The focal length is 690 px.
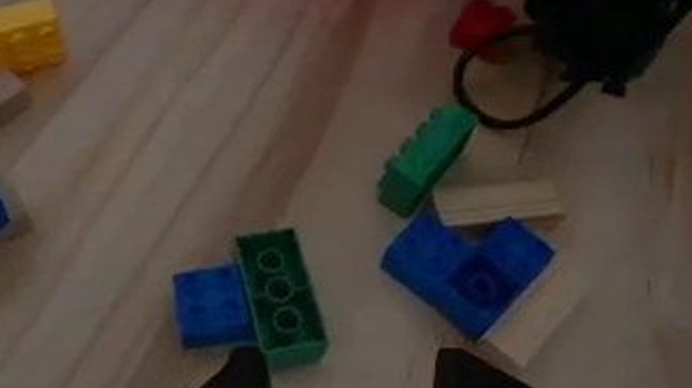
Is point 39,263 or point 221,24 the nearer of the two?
point 39,263

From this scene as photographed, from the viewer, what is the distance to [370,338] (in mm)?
338

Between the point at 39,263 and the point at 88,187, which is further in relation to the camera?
the point at 88,187

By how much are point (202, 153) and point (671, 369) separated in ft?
0.901

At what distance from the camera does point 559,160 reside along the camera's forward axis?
43.1cm

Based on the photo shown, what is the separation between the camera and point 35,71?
404mm

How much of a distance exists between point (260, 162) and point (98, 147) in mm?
90

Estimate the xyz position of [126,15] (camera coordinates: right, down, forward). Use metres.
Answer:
(-0.141, -0.114, 0.444)

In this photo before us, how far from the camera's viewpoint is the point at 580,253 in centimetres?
39.1

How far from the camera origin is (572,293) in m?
0.358

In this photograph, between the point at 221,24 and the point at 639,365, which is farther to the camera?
the point at 221,24

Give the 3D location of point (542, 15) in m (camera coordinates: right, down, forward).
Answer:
(0.106, -0.096, 0.396)

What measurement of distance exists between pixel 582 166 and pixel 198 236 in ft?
0.774

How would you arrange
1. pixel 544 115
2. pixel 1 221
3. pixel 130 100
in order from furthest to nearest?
pixel 544 115 > pixel 130 100 > pixel 1 221

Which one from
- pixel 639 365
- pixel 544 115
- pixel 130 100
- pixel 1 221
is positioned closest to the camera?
pixel 1 221

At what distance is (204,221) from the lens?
36.2 centimetres

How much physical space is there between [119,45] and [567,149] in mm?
283

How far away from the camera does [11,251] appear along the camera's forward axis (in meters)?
0.332

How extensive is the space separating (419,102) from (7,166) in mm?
244

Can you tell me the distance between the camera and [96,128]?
38.7 cm

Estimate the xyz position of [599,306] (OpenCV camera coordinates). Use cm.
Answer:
(13.5, 6.1, 37.3)

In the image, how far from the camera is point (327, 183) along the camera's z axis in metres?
0.391

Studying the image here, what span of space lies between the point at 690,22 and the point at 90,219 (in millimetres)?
447
